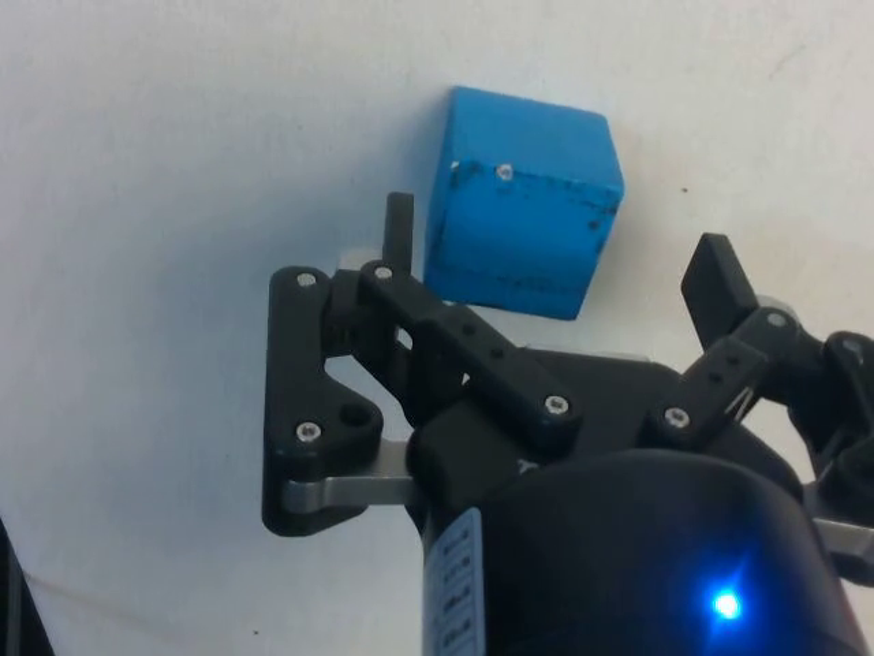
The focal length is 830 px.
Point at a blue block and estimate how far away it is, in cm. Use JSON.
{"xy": [529, 187], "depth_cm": 23.6}
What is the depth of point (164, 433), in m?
0.369
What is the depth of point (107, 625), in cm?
46.7
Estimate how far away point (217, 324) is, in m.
0.329
